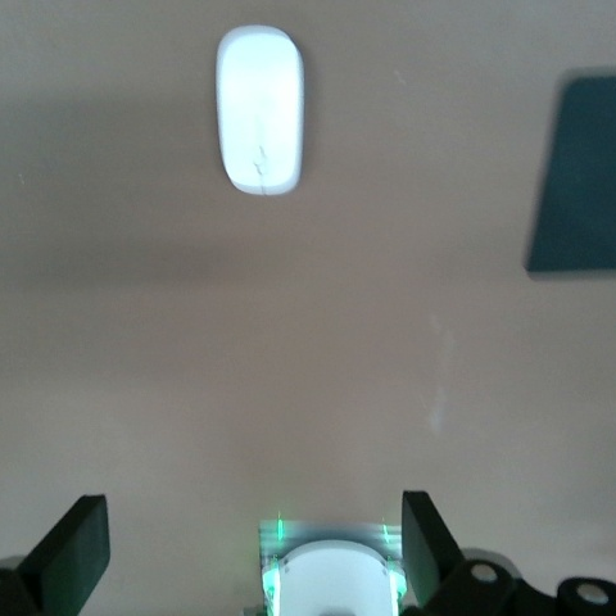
> How far is the white mouse from me, looking through this camera? Use a full sentence.
The camera sees the white mouse at a depth of 35.1 cm.
> Measure the width of the white mouse from the image. Use a full sentence.
The physical width of the white mouse comes out to 6.2 cm.
> I'd like the real length of the white mouse, please. Use a full sentence.
At its longest, the white mouse measures roughly 11.9 cm.
